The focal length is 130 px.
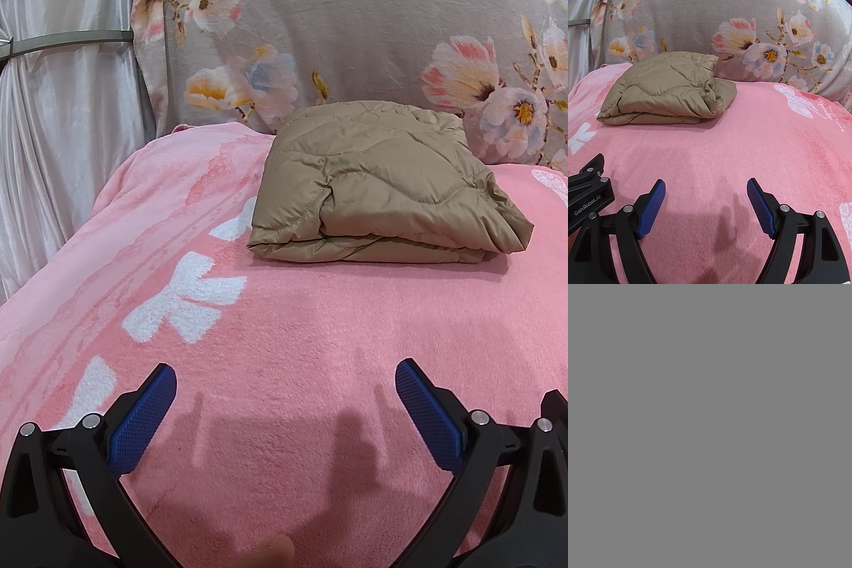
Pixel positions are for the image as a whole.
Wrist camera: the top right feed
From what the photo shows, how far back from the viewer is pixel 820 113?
44.9 centimetres

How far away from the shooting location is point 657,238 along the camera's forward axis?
3.97 inches

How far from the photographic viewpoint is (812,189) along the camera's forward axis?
0.151 metres

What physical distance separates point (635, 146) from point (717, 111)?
0.490 ft

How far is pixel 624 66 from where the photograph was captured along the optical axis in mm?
502

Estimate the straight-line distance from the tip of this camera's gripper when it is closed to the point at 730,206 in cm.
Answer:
4.0

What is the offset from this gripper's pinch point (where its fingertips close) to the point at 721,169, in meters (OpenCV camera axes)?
(0.018, -0.004, 0.050)

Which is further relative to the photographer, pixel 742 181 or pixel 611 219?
pixel 742 181

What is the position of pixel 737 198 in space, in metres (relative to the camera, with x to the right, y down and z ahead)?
(0.033, 0.065, 0.145)

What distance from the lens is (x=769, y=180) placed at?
166 millimetres

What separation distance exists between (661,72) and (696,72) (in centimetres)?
7.6

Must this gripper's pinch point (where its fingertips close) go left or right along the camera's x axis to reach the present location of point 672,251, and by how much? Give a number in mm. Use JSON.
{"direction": "left", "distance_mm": 32}

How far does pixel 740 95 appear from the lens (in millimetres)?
410

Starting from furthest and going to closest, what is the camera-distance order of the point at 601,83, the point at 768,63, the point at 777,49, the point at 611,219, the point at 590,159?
the point at 768,63, the point at 777,49, the point at 601,83, the point at 590,159, the point at 611,219

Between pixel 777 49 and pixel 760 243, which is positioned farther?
pixel 777 49

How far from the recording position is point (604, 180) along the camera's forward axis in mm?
76

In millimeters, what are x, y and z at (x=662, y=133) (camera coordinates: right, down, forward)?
(-85, -16, 231)

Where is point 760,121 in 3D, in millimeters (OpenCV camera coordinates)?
(113, -46, 289)

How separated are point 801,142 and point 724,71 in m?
0.470

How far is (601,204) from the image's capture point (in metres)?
0.069

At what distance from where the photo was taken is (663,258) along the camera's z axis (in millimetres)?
85

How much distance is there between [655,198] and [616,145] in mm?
166

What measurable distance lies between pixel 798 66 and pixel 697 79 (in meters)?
0.569

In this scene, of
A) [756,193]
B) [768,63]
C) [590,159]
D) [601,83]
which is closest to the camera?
[756,193]

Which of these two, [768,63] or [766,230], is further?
[768,63]

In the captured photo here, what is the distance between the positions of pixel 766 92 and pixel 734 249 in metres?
0.491

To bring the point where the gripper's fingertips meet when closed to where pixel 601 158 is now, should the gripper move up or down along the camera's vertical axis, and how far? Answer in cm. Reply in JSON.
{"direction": "up", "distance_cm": 2.3}
